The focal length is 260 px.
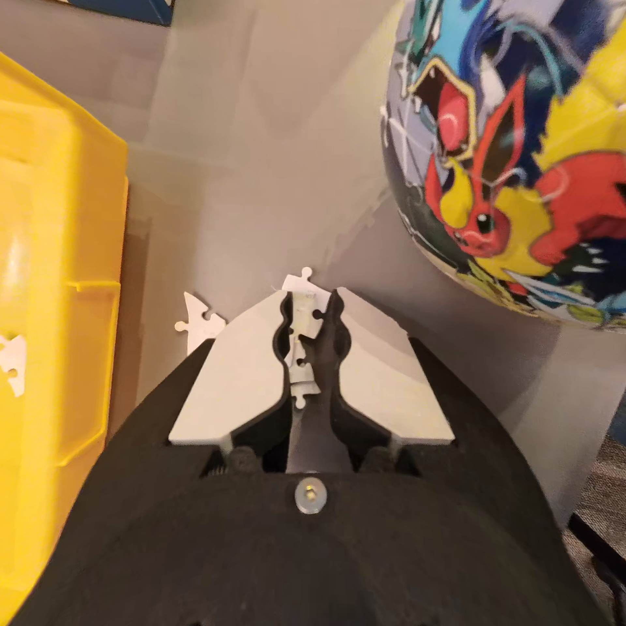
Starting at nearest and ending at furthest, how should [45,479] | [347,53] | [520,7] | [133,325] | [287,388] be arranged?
[520,7] < [287,388] < [45,479] < [347,53] < [133,325]

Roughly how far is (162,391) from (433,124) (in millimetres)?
93

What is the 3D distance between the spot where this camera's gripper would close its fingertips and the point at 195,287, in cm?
6.7

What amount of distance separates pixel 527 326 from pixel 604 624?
13.2 cm

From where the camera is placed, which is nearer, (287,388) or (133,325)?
(287,388)

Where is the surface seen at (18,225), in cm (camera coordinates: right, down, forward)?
(-16.5, -4.9, 14.7)

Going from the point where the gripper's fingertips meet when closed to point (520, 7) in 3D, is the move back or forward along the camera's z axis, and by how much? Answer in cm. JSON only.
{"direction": "back", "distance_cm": 10.5}

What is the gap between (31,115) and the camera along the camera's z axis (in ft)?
0.302

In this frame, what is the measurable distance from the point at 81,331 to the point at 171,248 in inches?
2.37

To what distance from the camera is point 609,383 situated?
142mm

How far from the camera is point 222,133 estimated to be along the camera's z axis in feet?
0.455

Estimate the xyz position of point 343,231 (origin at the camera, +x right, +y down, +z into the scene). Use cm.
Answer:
(1.7, -4.4, 14.1)

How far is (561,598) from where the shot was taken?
0.134ft

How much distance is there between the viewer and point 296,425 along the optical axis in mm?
155

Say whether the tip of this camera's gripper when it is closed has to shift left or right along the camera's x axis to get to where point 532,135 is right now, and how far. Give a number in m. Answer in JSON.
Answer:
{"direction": "right", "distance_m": 0.035}

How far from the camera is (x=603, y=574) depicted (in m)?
0.871

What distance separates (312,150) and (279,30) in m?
0.059

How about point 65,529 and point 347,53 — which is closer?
point 65,529

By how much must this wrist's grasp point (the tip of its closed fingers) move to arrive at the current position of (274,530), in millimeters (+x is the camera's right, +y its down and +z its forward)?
(-7, 47, -98)

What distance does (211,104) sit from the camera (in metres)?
0.137

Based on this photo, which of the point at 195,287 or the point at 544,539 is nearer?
the point at 544,539

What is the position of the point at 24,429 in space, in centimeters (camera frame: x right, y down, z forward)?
(-11.8, 4.8, 10.7)

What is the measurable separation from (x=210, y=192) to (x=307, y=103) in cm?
6.8

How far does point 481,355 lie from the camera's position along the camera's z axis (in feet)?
0.475

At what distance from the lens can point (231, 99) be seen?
0.136m

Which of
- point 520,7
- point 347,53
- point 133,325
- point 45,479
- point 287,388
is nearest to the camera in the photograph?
point 520,7

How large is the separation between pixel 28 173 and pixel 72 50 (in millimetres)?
68
